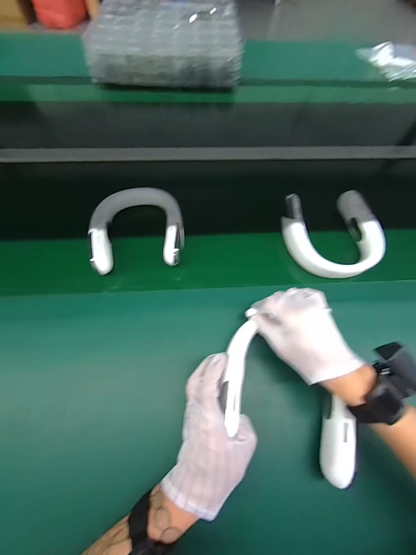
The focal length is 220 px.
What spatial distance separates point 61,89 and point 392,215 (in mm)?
2225

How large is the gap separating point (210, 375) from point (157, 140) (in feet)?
3.72

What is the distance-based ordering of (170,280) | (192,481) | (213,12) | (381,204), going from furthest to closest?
(381,204)
(213,12)
(170,280)
(192,481)

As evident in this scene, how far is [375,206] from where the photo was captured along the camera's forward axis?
1746 mm

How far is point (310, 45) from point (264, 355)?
1.45 m

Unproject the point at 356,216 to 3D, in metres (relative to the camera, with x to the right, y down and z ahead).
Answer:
(0.333, -0.136, 0.490)

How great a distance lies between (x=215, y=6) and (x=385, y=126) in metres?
1.01

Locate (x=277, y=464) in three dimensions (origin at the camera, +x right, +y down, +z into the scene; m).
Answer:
(0.101, 0.273, 0.319)

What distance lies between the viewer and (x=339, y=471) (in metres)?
0.27

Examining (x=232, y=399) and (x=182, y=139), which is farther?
(x=182, y=139)

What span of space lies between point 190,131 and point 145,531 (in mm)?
1265

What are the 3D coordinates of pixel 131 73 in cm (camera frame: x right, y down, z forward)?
(-27.7, -73.2, 78.7)

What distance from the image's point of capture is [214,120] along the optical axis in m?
1.00

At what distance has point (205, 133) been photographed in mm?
1054

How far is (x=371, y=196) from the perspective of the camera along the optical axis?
153.7cm

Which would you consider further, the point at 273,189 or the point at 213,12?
the point at 273,189

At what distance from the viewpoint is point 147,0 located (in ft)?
2.86

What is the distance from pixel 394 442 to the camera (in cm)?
25.5

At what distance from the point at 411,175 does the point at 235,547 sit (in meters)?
2.11

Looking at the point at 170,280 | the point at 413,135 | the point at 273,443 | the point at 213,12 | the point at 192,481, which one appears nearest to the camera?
the point at 192,481

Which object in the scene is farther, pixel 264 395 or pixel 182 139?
pixel 182 139

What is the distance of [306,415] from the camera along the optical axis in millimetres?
335

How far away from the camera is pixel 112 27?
0.77m
